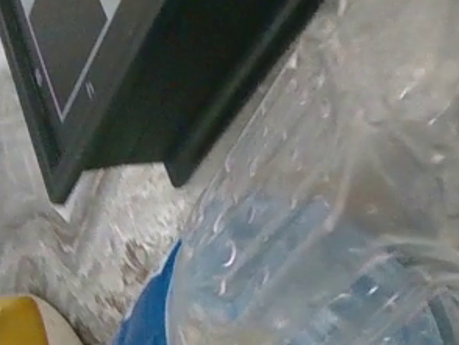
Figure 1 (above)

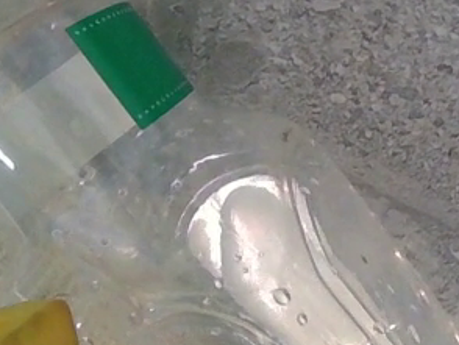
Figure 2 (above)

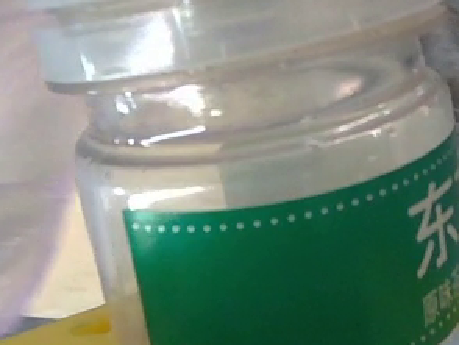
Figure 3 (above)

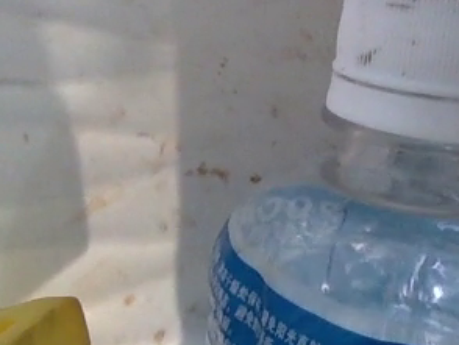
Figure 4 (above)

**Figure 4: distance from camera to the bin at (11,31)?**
11.5 centimeters

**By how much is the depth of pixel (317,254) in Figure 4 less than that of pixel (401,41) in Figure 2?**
4.2 centimeters

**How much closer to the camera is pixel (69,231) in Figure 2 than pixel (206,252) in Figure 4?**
2.5 centimeters

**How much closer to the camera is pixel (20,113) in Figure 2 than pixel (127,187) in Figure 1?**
15.2 centimeters

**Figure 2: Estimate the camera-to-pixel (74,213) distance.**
10.1 centimeters

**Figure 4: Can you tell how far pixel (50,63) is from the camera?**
11.6 centimeters

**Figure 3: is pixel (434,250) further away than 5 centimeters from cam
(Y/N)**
Y

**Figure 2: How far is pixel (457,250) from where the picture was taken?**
14.0 centimeters

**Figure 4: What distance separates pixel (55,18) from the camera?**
11.9 centimeters

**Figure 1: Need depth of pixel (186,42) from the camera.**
15.3 centimeters

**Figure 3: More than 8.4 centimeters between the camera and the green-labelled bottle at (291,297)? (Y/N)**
N

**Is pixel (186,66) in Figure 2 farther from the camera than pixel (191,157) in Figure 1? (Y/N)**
N

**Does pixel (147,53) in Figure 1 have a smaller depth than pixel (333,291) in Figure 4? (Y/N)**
N

